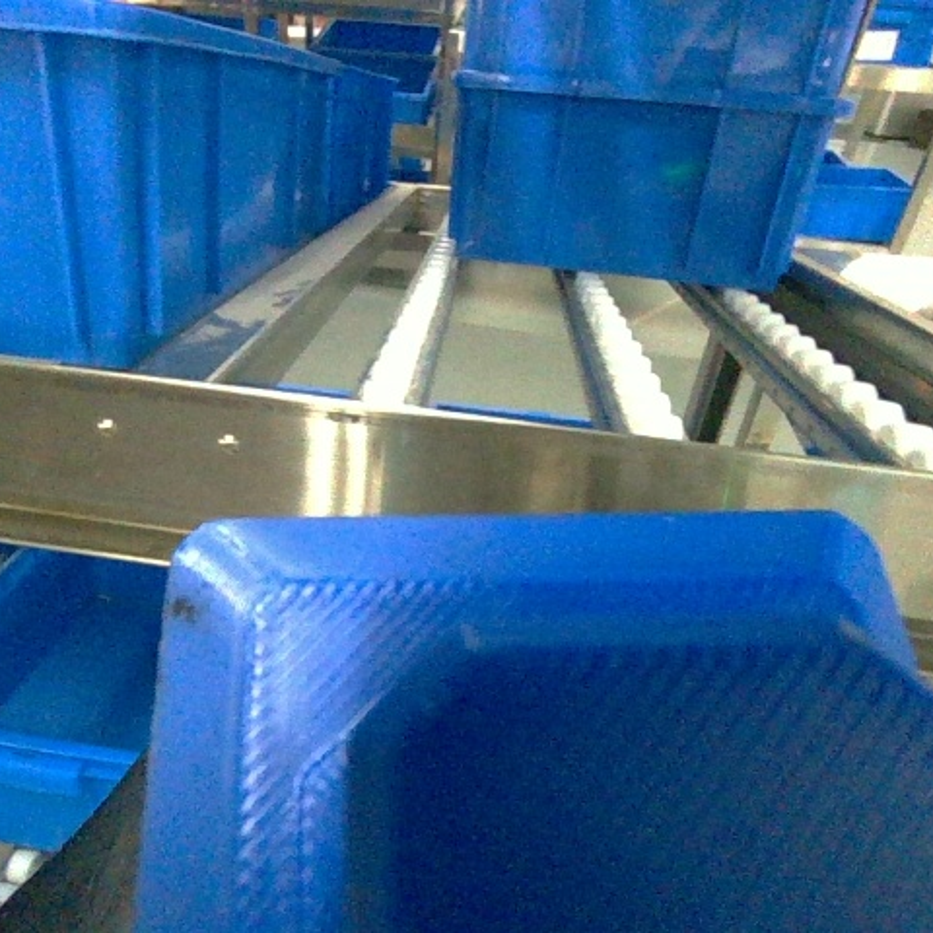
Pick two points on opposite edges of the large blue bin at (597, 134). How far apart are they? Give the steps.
True size ≈ 31.5 cm
Endpoints: (461, 129), (824, 144)
Apparent size = √((824 − 461)² + (144 − 129)²) = 363 px
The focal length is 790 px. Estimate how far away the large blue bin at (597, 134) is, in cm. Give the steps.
Distance = focal length × true size / apparent size = 790 × 31.5 / 363 = 68.6 cm
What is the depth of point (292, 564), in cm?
6.5
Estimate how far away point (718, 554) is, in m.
0.063
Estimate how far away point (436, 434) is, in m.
0.340
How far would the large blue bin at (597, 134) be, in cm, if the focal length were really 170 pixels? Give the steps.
Distance = focal length × true size / apparent size = 170 × 31.5 / 363 = 14.8 cm
